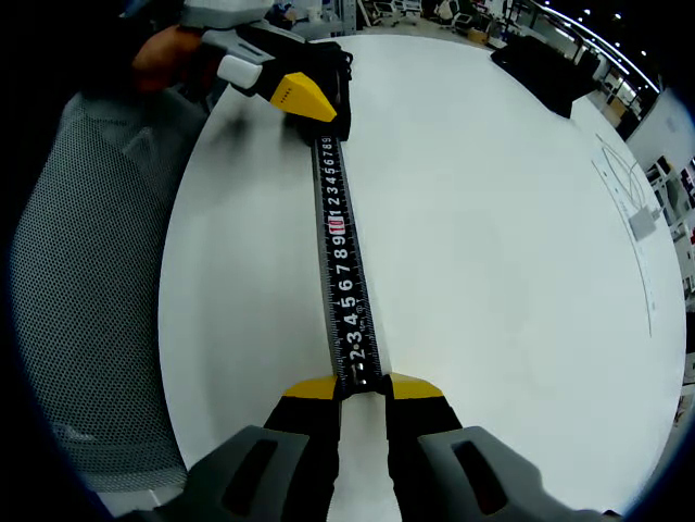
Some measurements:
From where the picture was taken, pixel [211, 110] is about 23.5 cm away.
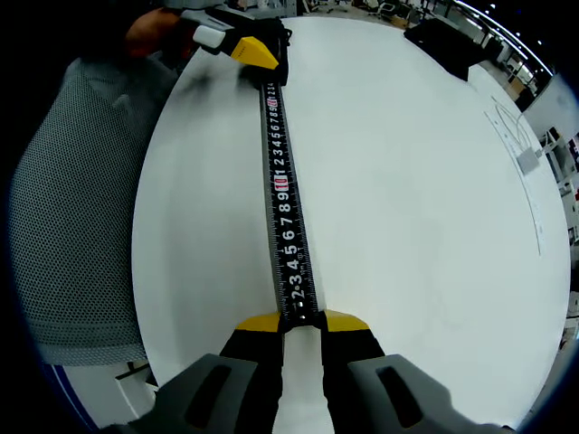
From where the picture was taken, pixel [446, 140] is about 16.5 cm away.
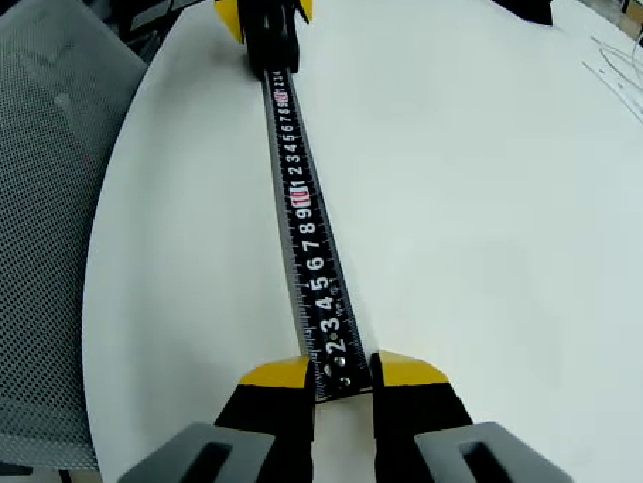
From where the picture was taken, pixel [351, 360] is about 11.7 cm away.
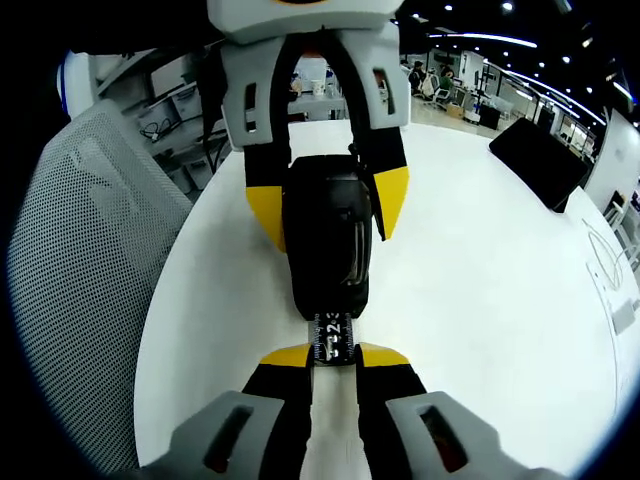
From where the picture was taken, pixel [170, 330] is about 12.6 cm away.
